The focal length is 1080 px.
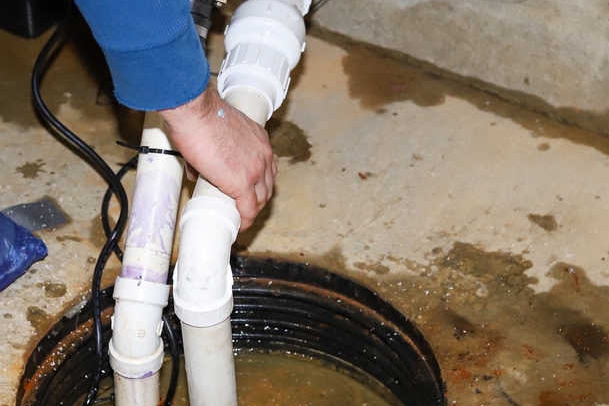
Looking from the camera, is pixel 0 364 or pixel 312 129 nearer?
pixel 0 364

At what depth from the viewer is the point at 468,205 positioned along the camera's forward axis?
189 centimetres

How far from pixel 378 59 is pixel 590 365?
2.88 ft

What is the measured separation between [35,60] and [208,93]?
1.03 meters

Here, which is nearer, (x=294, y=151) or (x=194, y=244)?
(x=194, y=244)

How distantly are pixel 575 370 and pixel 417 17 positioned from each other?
87 centimetres

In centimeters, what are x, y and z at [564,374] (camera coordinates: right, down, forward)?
(37, 25, 160)

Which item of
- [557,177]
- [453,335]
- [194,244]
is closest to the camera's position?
[194,244]

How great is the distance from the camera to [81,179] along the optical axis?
1917 mm

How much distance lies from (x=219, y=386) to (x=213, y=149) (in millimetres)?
367

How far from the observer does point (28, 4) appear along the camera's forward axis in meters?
2.27

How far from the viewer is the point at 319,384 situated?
1.90 meters

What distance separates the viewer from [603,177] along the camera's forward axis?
196 centimetres

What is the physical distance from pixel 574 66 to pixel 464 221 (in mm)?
402

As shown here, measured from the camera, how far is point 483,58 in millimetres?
2151

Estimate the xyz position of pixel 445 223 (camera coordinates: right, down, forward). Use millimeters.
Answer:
(236, 35, 1859)

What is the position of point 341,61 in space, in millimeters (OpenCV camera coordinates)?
(75, -291, 2249)

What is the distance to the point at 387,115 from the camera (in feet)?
6.86

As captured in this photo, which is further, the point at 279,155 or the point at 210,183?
the point at 279,155

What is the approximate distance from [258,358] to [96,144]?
50cm

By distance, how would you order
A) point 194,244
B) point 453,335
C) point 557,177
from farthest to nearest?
point 557,177, point 453,335, point 194,244

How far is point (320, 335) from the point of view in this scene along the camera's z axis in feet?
6.16

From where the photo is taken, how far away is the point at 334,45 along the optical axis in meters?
2.31
